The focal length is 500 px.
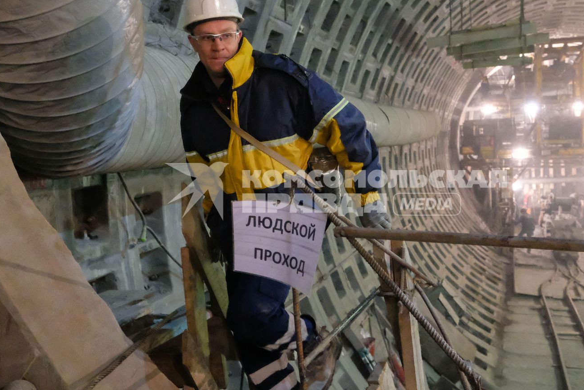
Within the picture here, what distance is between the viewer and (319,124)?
8.70ft

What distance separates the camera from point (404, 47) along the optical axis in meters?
10.7

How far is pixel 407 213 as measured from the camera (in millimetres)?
12698

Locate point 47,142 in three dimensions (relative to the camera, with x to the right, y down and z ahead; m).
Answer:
(-1.25, -0.27, 2.69)

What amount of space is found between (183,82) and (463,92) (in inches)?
699

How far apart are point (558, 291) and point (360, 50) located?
26.5 feet

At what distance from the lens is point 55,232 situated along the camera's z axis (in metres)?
2.41

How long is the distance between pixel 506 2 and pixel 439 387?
11.1 meters

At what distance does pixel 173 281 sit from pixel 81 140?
2.45 m

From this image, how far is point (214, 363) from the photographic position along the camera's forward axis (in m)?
2.93

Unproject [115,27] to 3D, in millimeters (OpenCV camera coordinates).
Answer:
(-801, -765, 2363)

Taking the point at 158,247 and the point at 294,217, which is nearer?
the point at 294,217

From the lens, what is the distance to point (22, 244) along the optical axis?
91.7 inches

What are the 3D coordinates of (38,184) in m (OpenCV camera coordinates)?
(-1.75, -0.07, 3.65)

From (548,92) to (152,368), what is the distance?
25.2 m

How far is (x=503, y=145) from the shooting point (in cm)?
1866

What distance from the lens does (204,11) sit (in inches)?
102

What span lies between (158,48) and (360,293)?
5.17 meters

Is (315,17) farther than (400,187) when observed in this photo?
No

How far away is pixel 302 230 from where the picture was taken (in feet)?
7.12

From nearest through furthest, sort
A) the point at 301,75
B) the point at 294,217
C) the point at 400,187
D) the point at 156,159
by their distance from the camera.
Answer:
the point at 294,217 → the point at 301,75 → the point at 156,159 → the point at 400,187

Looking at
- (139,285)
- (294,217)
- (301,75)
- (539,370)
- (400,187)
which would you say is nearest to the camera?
(294,217)

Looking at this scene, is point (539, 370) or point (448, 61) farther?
point (448, 61)
